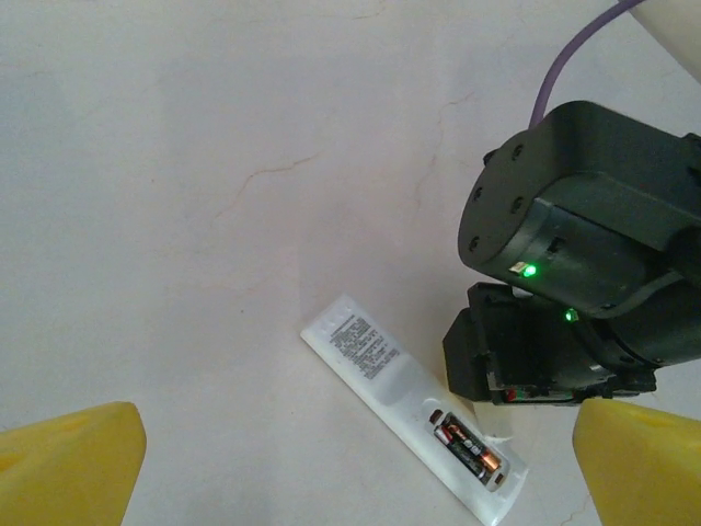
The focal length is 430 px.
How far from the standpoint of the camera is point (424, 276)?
36.4 cm

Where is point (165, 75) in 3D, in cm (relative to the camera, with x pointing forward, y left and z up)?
(41.5, 18.0, 18.2)

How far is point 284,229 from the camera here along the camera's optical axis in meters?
0.358

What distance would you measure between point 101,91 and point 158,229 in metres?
0.161

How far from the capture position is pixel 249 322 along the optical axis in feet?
1.031

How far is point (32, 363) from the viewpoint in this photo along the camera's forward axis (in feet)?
0.893

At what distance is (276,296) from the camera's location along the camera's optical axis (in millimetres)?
329

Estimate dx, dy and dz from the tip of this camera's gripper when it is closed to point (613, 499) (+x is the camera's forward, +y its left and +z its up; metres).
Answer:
(-0.012, -0.049, -0.010)

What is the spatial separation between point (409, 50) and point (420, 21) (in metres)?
0.070

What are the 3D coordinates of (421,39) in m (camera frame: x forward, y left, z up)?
(0.532, -0.087, 0.276)

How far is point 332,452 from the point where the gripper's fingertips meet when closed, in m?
0.211

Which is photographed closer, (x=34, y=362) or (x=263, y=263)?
(x=34, y=362)

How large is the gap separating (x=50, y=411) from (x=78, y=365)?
0.030 metres

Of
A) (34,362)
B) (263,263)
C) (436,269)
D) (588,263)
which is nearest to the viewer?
(588,263)

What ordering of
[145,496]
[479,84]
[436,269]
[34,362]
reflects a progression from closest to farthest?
[145,496] → [34,362] → [436,269] → [479,84]

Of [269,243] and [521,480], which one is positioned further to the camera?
[269,243]

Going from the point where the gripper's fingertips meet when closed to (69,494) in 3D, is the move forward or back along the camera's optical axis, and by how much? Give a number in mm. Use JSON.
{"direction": "back", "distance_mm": 21}

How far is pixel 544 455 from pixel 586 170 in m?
0.261

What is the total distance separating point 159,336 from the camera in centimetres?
29.6

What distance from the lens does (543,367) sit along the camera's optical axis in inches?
8.93

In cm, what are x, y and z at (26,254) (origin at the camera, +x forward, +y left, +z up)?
(30.4, 23.1, 0.5)

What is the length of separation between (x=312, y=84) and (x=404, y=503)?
39.1cm

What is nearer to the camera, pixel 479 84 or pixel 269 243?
pixel 269 243

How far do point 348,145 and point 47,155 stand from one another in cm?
25.6

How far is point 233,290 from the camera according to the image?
0.323 m

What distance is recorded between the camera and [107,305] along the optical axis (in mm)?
299

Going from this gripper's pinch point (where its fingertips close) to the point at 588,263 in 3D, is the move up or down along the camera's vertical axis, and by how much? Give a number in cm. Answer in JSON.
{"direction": "up", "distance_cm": 3.4}
